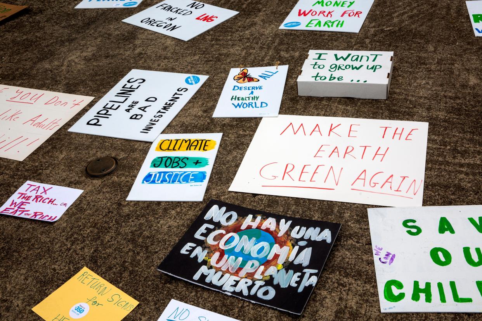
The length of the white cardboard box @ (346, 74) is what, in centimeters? 39.3 centimeters
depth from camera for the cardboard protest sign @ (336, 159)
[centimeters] 247.9 centimeters
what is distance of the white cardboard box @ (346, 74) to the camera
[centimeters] 274.9 centimeters
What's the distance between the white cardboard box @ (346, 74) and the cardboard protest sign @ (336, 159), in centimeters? 45.6 centimeters
